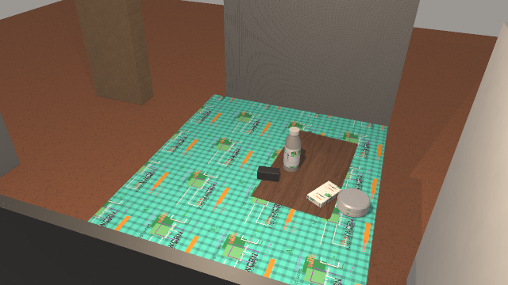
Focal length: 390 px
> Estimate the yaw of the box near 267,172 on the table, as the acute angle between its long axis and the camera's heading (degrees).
80
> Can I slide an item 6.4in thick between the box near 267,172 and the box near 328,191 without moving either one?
No
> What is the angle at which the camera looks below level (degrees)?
34
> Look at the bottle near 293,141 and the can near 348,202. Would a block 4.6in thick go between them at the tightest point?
Yes
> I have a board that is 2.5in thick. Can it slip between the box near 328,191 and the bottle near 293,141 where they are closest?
Yes
